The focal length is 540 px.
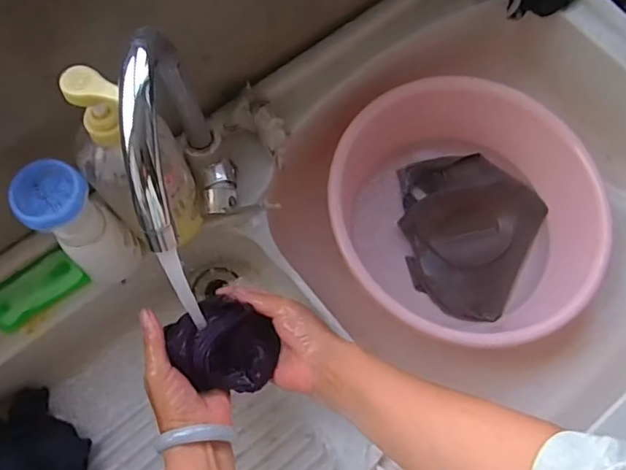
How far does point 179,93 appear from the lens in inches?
18.66

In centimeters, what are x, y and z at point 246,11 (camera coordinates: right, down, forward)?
(-7.0, -23.5, 56.4)

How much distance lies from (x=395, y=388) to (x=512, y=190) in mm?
472

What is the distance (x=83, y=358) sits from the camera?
2.233ft

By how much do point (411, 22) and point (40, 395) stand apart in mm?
674

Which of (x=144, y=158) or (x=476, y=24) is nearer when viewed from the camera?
(x=144, y=158)

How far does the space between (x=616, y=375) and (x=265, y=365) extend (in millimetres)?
459

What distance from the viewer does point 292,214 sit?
0.736 m

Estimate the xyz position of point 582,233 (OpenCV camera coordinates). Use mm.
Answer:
(368, -2, 733)

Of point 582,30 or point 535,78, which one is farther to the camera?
point 535,78

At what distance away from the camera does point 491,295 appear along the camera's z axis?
2.451 ft

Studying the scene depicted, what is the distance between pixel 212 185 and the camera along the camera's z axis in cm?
58.0

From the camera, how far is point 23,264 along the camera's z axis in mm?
608

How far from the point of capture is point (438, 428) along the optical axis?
1.309 feet

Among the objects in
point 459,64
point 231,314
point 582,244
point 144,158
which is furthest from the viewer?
point 459,64

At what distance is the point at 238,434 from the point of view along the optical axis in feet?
2.034

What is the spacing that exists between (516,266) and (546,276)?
0.049 metres

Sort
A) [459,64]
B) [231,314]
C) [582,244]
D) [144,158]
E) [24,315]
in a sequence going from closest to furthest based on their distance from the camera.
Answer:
[144,158], [231,314], [24,315], [582,244], [459,64]

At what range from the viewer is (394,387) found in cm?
43.2

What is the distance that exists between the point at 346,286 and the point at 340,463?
235 millimetres

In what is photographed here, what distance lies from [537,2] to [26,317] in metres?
0.754

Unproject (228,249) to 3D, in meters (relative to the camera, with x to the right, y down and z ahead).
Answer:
(-0.112, 0.020, 0.717)
